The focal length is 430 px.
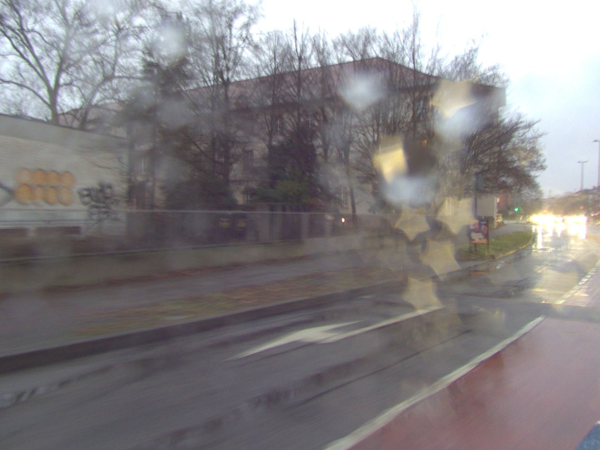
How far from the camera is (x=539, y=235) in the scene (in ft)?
102

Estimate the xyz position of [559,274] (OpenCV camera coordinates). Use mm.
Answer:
(6385, 1155, 11097)

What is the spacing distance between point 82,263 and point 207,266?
9.38ft

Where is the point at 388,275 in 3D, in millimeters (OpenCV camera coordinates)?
(1957, 1090, 9759)

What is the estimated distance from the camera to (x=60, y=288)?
6.95 m

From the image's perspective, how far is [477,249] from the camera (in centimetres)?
1657

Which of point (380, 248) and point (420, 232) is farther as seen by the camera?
point (420, 232)

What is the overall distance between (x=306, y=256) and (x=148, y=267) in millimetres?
5388

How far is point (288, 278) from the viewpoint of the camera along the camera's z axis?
8.95 m

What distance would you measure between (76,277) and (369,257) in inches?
341

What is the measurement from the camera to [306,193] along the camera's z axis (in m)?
21.3

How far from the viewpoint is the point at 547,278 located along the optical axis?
10.4 meters

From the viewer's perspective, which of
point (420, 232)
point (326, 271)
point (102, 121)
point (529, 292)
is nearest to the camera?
point (529, 292)

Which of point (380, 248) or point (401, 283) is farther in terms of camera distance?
point (380, 248)

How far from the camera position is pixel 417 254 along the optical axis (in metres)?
15.3

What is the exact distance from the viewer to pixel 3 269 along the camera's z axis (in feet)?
20.9

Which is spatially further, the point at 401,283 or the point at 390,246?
the point at 390,246

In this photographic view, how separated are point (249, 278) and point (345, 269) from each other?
8.70 feet

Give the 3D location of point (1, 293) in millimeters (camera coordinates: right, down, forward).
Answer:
(-4588, 1011, 6271)

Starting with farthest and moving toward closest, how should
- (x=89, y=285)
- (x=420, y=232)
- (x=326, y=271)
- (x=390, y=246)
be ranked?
(x=420, y=232)
(x=390, y=246)
(x=326, y=271)
(x=89, y=285)

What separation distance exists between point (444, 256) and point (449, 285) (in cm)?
575

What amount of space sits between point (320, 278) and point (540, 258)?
9831 mm

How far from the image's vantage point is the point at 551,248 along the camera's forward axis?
63.9 ft
